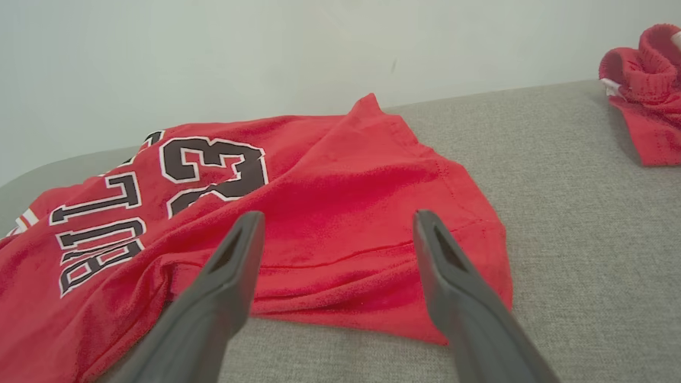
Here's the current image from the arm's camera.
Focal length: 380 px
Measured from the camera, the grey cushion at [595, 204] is 201 millimetres away.
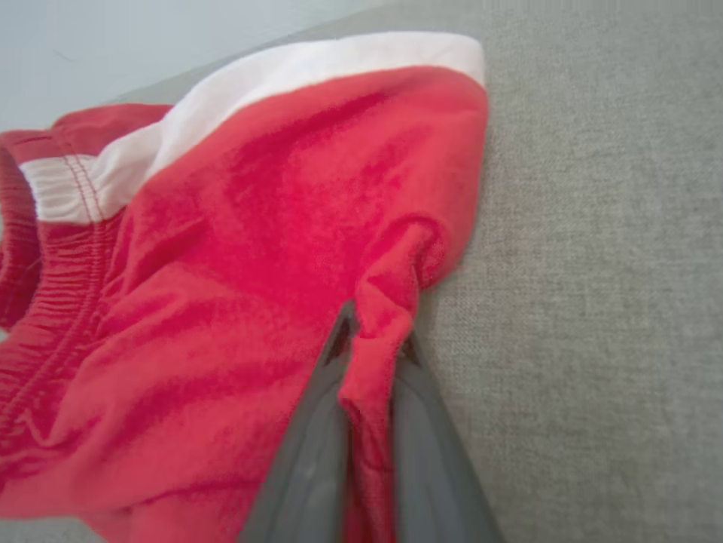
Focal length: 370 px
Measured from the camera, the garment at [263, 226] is 115 millimetres away.
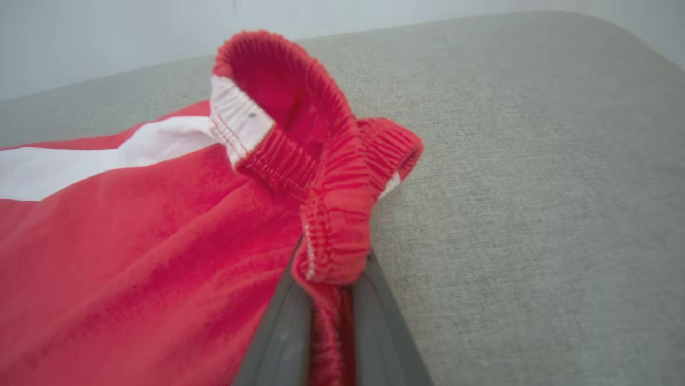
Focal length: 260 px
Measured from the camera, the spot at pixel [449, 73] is 190 millimetres away.
